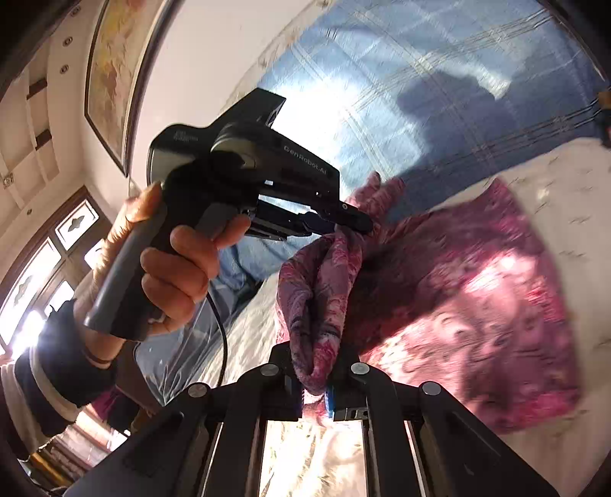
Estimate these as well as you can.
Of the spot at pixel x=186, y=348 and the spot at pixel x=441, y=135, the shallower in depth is the spot at pixel x=441, y=135.
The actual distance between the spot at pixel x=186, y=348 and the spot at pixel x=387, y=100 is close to 72.6 centimetres.
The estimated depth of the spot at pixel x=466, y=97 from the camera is 19.5 centimetres.
